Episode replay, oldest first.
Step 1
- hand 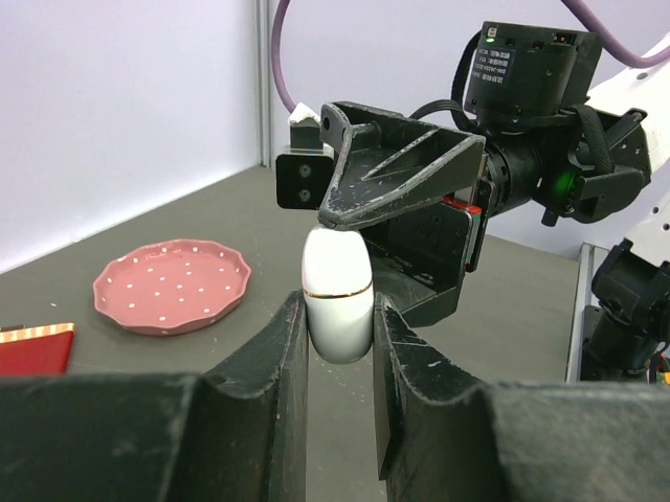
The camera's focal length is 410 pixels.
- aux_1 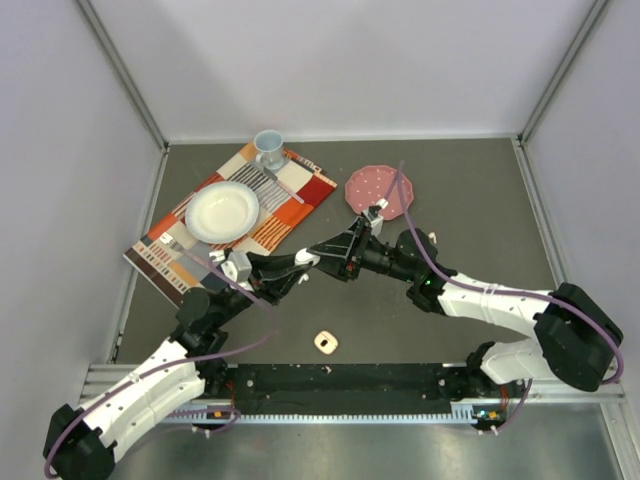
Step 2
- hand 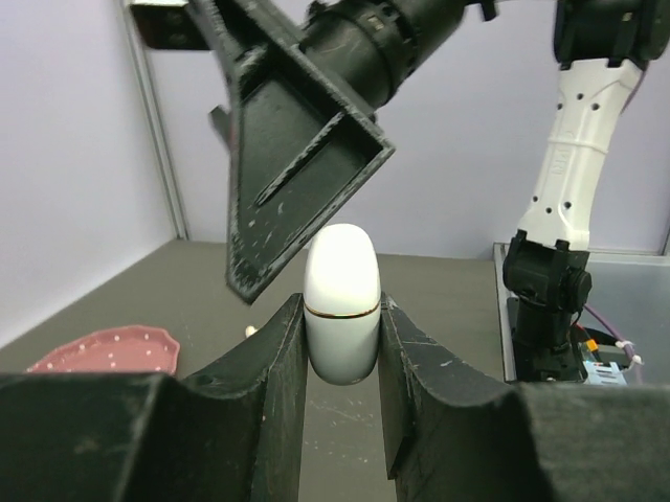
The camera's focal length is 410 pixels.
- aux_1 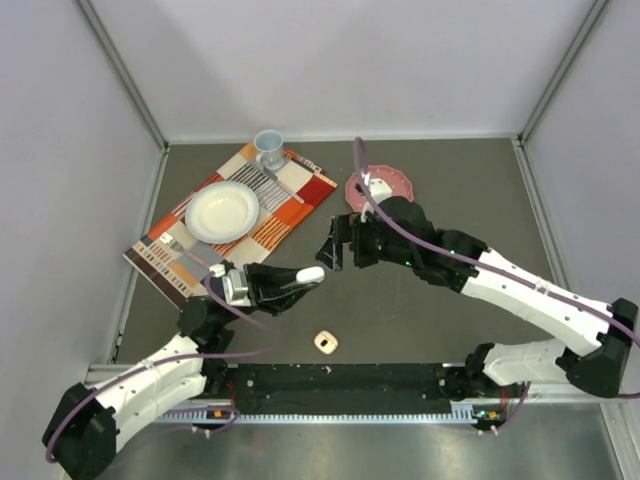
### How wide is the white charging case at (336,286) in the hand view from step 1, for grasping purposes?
2.1 cm

